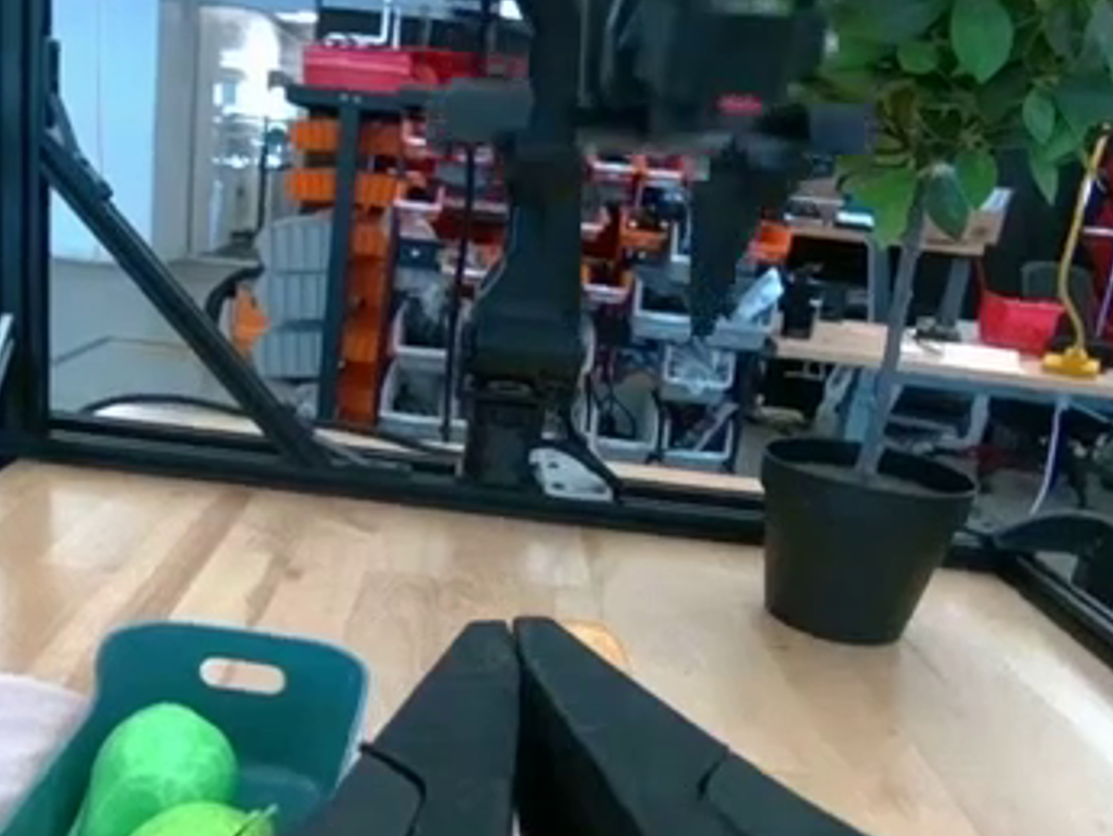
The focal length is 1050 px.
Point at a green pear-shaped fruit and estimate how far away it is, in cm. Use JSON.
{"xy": [166, 753], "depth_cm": 34.5}
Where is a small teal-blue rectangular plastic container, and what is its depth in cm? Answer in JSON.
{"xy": [288, 731], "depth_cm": 40.2}
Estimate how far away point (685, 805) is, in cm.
6.5
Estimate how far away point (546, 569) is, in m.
0.660
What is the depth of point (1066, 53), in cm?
44.2
